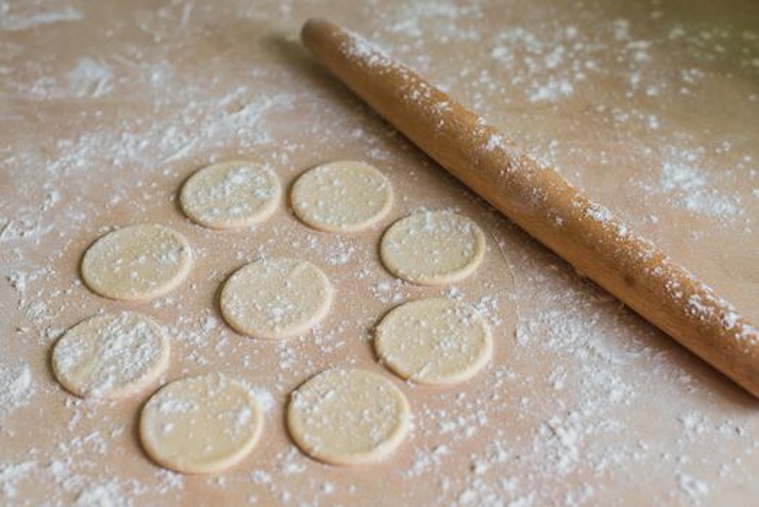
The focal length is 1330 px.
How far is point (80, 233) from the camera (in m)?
0.793
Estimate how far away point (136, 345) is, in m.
0.723
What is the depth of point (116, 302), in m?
0.753
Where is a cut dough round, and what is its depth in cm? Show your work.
Location: (200, 425)
Endpoints: (139, 433), (262, 415)
Size in pixels = √((262 - 139)² + (433 - 415)²) = 124 px
Actual size ≈ 6.4 cm
Depth = focal length · actual size / size in pixels = 1330 · 6.4 / 124 = 68.6 cm
